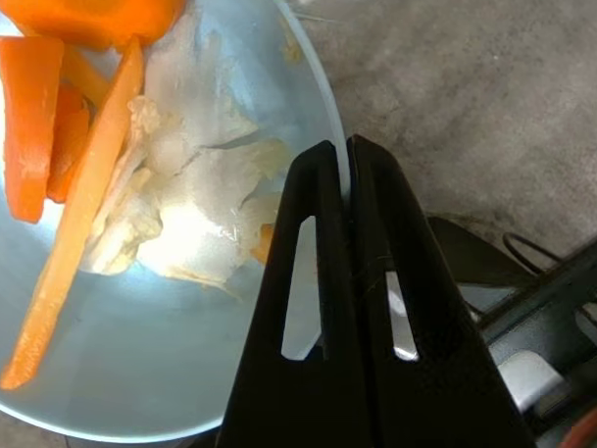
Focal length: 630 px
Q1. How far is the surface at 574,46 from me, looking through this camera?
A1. 653 mm

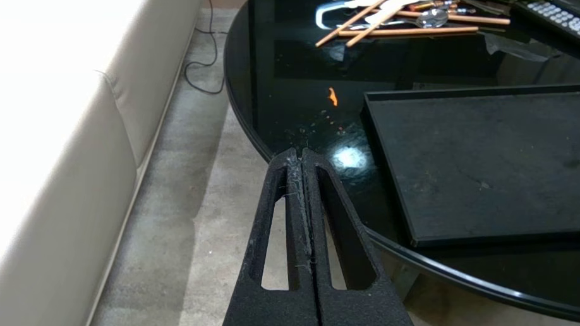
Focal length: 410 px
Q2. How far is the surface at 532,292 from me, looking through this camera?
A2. 406 mm

